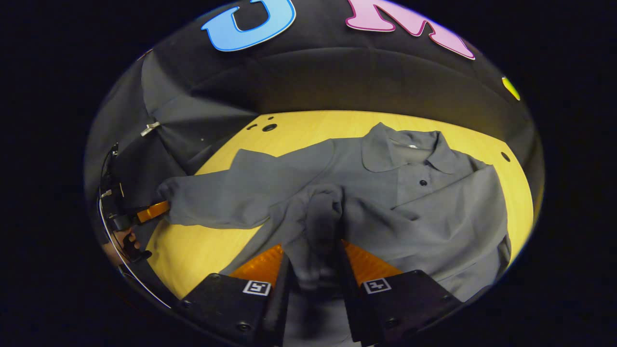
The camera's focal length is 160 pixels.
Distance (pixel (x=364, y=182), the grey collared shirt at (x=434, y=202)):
12.8 cm
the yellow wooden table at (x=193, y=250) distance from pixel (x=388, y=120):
63.1 cm
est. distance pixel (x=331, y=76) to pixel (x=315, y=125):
18.2 cm
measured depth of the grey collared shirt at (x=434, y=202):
18.0 cm
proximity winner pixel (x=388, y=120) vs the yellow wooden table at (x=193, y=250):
the yellow wooden table at (x=193, y=250)
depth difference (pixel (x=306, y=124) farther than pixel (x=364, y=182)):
20.9 cm
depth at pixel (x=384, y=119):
39.8 cm
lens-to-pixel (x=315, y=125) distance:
44.4 cm
